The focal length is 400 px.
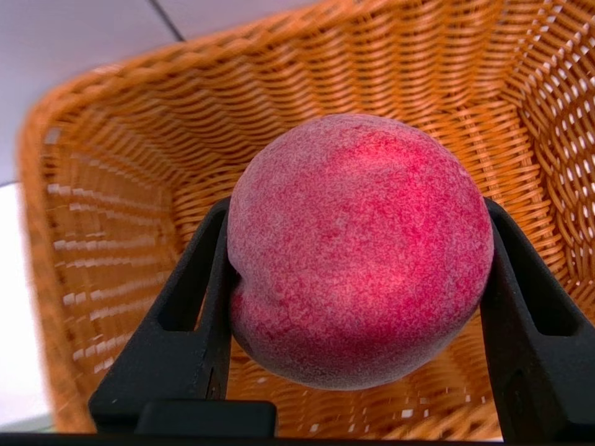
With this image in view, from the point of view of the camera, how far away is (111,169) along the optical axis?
22.2cm

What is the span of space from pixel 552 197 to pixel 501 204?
28 mm

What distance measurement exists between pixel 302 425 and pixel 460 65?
203 mm

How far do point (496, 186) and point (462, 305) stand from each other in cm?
17.5

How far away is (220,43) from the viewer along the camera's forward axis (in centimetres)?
18.8

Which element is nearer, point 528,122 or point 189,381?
point 189,381

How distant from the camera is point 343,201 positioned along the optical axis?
0.266 ft

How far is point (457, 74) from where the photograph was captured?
22.2cm

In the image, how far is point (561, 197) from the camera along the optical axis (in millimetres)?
222

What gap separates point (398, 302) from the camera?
77mm

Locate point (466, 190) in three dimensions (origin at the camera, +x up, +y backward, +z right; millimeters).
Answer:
(7, -88, 38)

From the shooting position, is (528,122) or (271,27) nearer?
(271,27)

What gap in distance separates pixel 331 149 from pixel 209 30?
0.137 meters

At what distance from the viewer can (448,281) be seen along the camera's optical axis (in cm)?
8.0

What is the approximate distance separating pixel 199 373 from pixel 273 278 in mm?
22

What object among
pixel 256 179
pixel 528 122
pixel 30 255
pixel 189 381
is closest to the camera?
pixel 189 381

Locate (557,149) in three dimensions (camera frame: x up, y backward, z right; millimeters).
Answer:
(41, -216, 144)

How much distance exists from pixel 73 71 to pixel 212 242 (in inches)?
5.88

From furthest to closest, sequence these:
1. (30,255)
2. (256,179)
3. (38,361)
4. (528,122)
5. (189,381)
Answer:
1. (38,361)
2. (528,122)
3. (30,255)
4. (256,179)
5. (189,381)

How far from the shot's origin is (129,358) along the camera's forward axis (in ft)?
0.240

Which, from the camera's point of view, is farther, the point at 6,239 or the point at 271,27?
the point at 6,239

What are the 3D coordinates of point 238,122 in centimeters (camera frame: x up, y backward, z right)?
(5.6, -22.8, -3.3)

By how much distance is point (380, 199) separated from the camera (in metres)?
0.080
